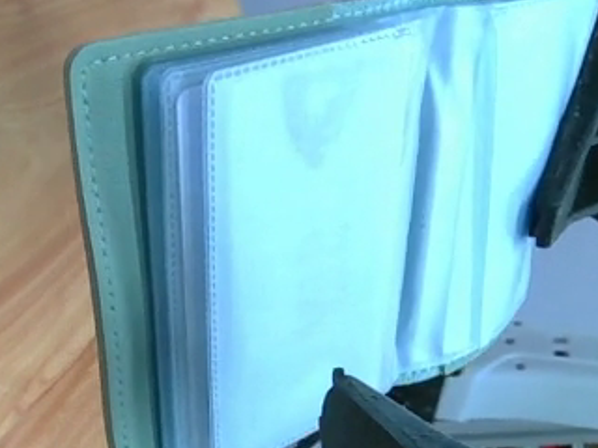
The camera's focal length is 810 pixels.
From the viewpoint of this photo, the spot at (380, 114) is 175 mm away.
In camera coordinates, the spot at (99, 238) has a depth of 150 mm.
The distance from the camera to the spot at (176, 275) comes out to 155 mm.
